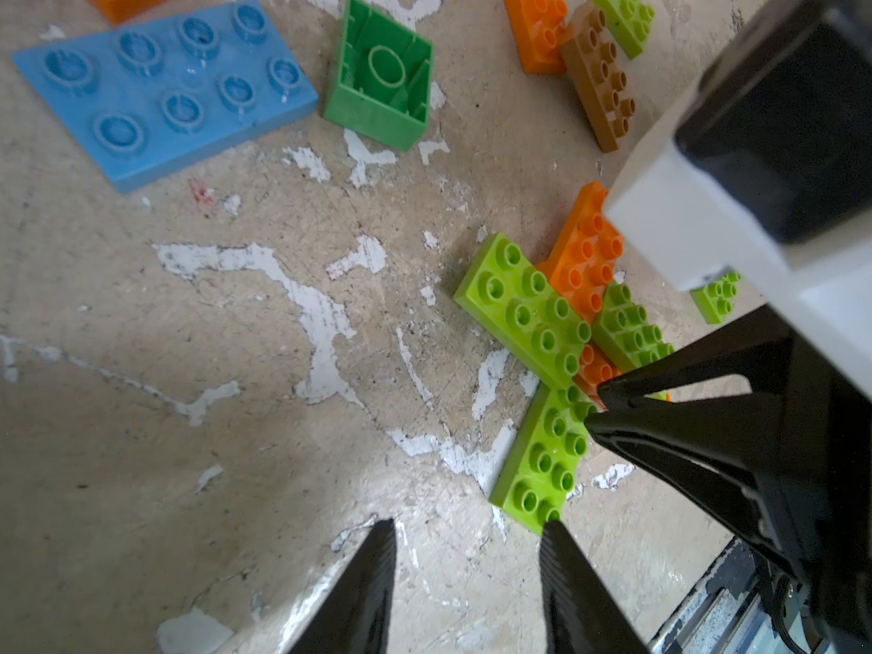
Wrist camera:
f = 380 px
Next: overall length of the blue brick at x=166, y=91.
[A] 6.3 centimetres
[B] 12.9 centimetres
[A] 6.3 centimetres
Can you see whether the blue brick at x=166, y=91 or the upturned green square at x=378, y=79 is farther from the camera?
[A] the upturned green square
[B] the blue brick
[A] the upturned green square
